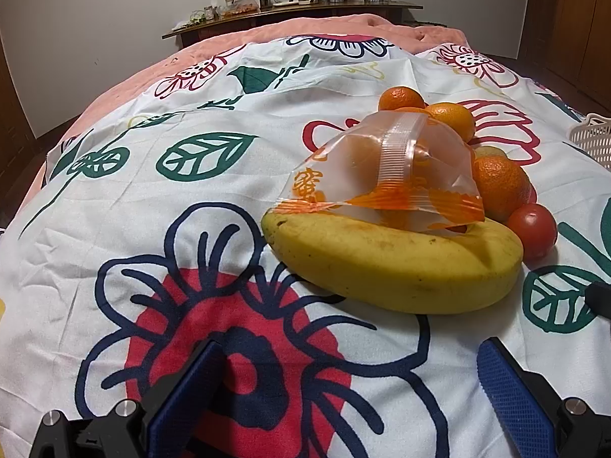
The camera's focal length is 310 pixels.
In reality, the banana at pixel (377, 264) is 2.8 cm wide.
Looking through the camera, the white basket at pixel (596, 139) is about 29.5 cm away.
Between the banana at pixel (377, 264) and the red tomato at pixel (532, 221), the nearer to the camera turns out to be the banana.
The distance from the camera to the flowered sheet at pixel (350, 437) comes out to 8.5 cm.
